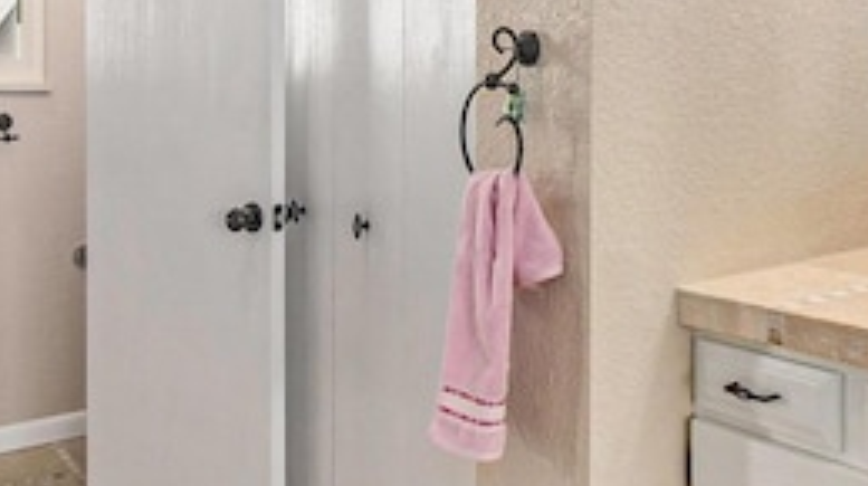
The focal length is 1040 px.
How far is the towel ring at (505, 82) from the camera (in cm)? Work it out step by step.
Edge pixels: (501, 25), (476, 172)
True span ≈ 24.1 cm
Apparent span = √((501 − 476)² + (172 − 25)²) = 149 px
Distance from the camera = focal length × true span ÷ apparent span = 1040 × 24.1 ÷ 149 = 168.2 cm
